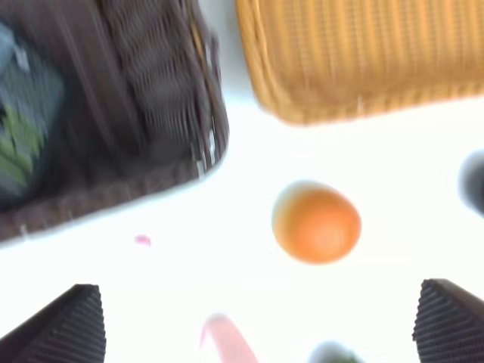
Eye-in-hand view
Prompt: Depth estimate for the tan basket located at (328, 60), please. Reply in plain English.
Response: About 0.357 m from the camera.

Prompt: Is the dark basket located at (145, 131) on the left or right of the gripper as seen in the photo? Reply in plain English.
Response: From what I can see, left.

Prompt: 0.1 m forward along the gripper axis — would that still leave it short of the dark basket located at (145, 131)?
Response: Yes

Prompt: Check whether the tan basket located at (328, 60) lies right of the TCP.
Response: Yes

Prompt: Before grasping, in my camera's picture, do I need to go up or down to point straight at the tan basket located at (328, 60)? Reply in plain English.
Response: Needs to go up.

